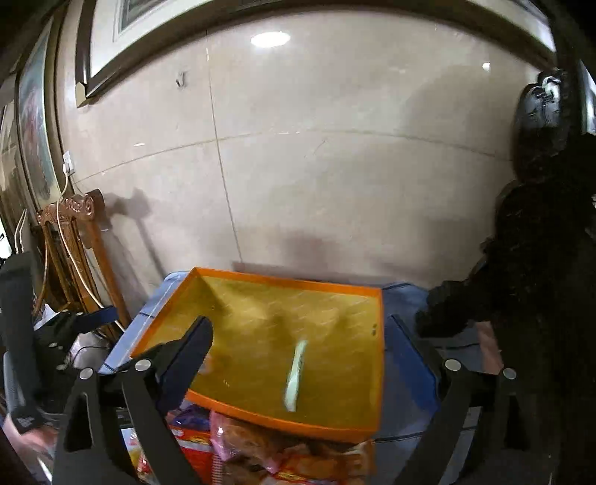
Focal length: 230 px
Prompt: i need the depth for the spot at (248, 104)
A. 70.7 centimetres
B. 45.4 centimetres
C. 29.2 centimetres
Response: C. 29.2 centimetres

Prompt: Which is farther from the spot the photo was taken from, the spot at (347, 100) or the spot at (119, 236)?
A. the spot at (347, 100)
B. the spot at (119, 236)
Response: B. the spot at (119, 236)

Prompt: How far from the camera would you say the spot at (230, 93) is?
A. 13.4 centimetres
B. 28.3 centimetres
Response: B. 28.3 centimetres

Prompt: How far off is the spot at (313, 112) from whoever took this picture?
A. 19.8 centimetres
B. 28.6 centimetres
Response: B. 28.6 centimetres

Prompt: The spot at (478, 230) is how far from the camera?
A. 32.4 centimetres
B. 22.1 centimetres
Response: A. 32.4 centimetres

